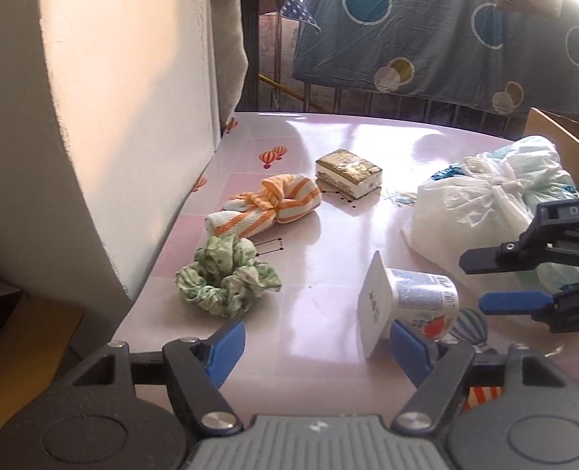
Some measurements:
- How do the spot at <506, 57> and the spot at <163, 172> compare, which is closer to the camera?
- The spot at <163, 172>
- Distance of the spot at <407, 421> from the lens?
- 5.7 centimeters
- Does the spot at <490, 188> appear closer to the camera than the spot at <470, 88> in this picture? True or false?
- True
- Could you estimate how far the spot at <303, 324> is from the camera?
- 27.7 centimeters
